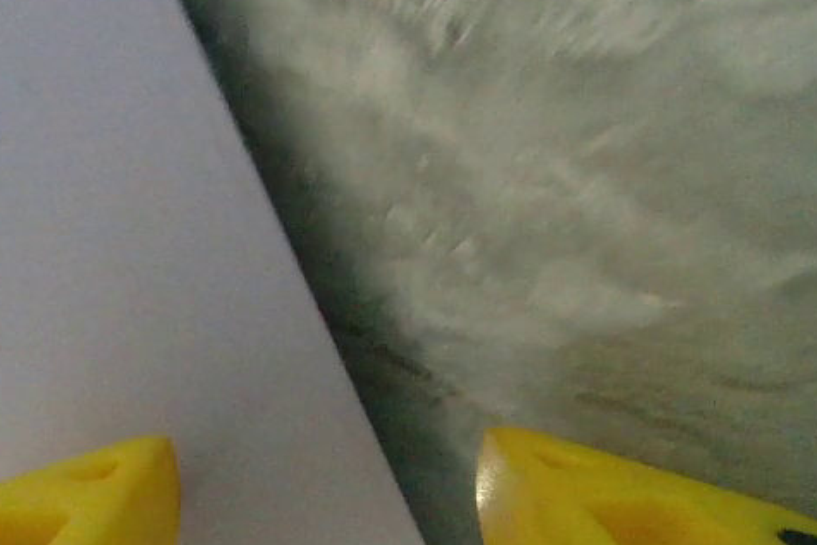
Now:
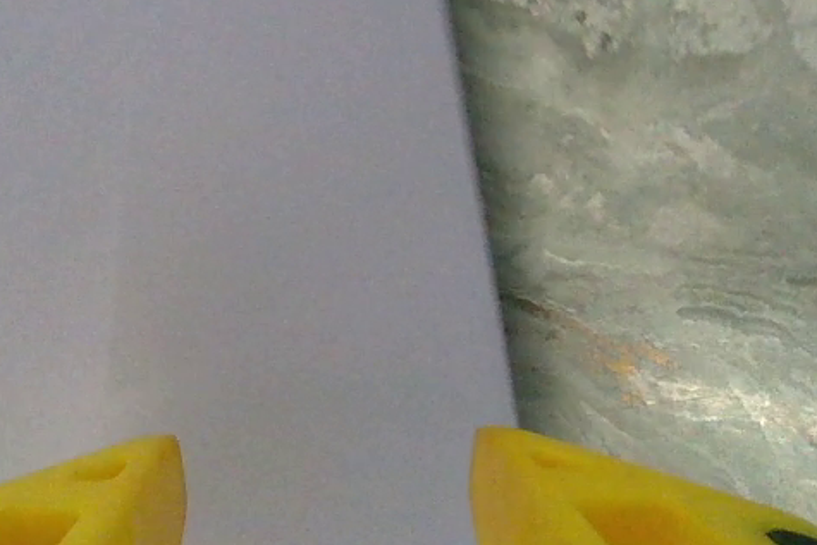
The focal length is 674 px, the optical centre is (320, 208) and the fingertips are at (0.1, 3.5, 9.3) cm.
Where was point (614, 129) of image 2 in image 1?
[478, 155]
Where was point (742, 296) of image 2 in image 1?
[650, 392]
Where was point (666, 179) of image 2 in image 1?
[549, 227]
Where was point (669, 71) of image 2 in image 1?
[539, 77]
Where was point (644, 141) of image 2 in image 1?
[516, 173]
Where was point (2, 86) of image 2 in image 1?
out of view
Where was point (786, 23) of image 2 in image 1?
[696, 8]
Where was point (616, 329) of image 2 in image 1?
[505, 406]
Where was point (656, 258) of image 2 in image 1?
[544, 330]
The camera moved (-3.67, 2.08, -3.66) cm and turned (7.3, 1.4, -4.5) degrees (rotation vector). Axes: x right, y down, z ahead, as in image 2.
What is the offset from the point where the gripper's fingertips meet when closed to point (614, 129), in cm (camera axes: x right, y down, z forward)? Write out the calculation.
Match in image 1: (478, 155)
Lens distortion: small
Without the rotation = (478, 155) rotated by (-7.3, -1.4, 4.5) degrees = (461, 253)
Parallax in x = 461 − 614 = -153 px
Pixels from centre = 461 − 320 = 141 px
Depth = (focal length × move right − pixels from centre × move ahead) / parallax = (674 × (-3.67) − 141 × (-3.66)) / (-153) = (-2473.58 − (-516.06)) / (-153) = -1957.52 / (-153) = 12.8 cm
Right of the camera = (x − centre x) × depth / focal length = (614 − 320) × 12.8 / 674 = 5.6 cm
Down from the camera = (y − centre y) × depth / focal length = (129 − 208) × 12.8 / 674 = -1.5 cm
Offset = (right, down, depth) − fingertips = (5.6, -1.5, 12.8) − (0.1, 3.5, 9.3) = (5.5, -5.0, 3.5) cm
Would the fingertips close on that exact spot? no
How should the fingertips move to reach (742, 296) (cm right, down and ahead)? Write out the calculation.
Match in image 1: (650, 392)
Lens distortion: small
Without the rotation = (650, 392) rotated by (-7.3, -1.4, 4.5) degrees = (625, 511)
Parallax in y = 511 − 296 = 215 px
Pixels from centre = 511 − 208 = 303 px
Depth = (focal length × move down − pixels from centre × move ahead) / parallax = (674 × 2.08 − 303 × (-3.66)) / 215 = (1401.92 − (-1108.98)) / 215 = 2510.9 / 215 = 11.7 cm
Right of the camera = (x − centre x) × depth / focal length = (742 − 320) × 11.7 / 674 = 7.3 cm
Down from the camera = (y − centre y) × depth / focal length = (296 − 208) × 11.7 / 674 = 1.5 cm
Offset = (right, down, depth) − fingertips = (7.3, 1.5, 11.7) − (0.1, 3.5, 9.3) = (7.2, -2.0, 2.4) cm
Would the fingertips close on that exact spot? no
